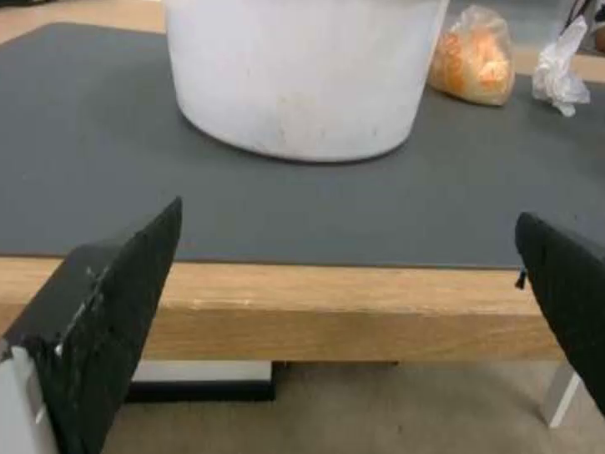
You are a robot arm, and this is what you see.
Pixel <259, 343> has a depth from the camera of 18 cm.
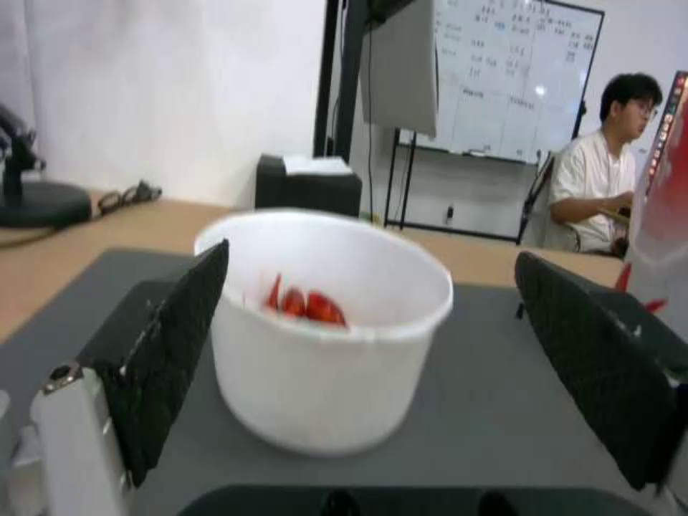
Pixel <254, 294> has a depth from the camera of 38 cm.
